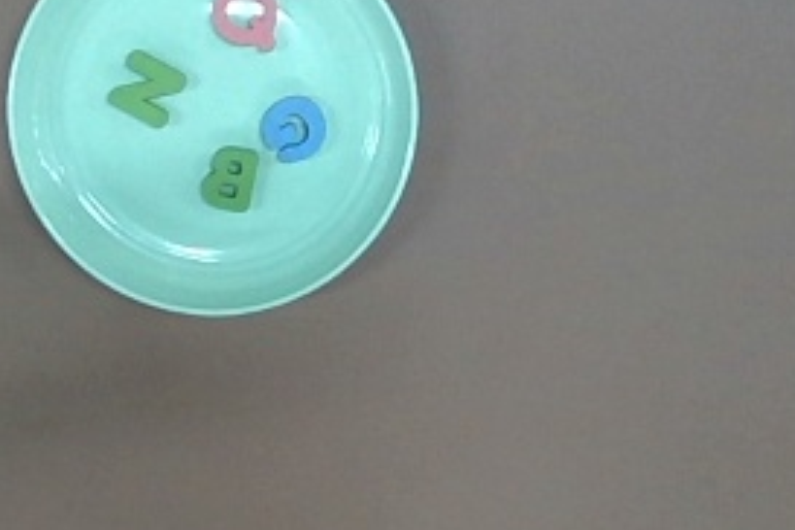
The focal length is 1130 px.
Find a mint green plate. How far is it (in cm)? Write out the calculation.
Location: (211, 82)
Edges: (10, 112), (417, 112)
Span in the image = 417 - 10 = 407 px
Actual span ≈ 19.7 cm
Distance = focal length × actual span / span in the image = 1130 × 19.7 / 407 = 54.7 cm
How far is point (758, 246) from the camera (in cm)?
57.7
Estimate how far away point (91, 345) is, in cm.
59.2
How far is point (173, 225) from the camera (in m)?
0.573
